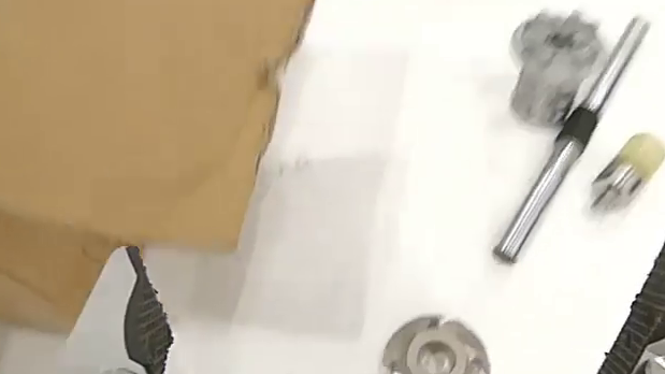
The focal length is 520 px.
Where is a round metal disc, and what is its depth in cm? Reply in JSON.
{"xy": [436, 369], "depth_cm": 27.1}
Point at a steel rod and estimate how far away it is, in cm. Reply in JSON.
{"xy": [569, 141], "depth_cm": 31.9}
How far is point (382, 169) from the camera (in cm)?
33.9
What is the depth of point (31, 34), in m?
0.20
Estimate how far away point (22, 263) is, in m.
0.22
